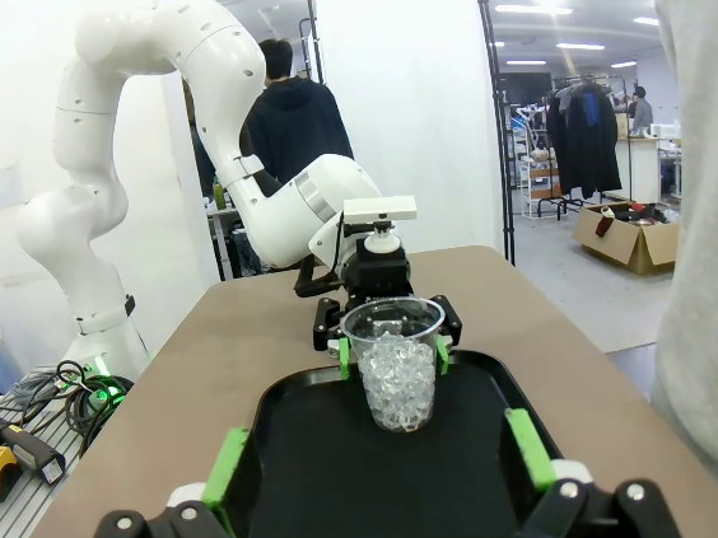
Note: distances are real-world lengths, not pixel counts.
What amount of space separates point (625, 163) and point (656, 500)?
5.14 meters

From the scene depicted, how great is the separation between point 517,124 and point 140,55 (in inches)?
194.50

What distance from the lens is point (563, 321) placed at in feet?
1.81

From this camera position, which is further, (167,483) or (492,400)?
(492,400)

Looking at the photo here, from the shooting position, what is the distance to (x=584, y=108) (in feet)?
11.87

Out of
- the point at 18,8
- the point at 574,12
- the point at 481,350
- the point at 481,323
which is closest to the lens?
the point at 481,350

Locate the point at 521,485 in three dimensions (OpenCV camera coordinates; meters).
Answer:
(0.044, 0.057, 0.109)

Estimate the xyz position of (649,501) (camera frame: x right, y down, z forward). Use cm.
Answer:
(6.6, 5.1, 8.0)

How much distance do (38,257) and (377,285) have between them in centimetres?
56.2

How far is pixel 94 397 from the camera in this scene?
26.89 inches

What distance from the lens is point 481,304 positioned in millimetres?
645

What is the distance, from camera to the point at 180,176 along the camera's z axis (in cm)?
169.5

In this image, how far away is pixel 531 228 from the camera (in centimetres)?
443.1

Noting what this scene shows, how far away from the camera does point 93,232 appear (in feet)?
2.31

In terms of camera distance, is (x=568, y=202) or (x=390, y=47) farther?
(x=568, y=202)

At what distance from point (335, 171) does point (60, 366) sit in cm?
55.4

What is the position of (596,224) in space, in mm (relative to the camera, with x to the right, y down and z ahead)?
(1904, -366, 3390)

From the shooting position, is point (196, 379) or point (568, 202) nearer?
point (196, 379)

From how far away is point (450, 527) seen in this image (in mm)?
281

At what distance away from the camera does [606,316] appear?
2.47 meters

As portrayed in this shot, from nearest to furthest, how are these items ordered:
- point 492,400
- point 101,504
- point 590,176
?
point 101,504
point 492,400
point 590,176

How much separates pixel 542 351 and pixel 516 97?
510.1 centimetres

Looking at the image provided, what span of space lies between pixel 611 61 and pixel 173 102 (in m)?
5.61
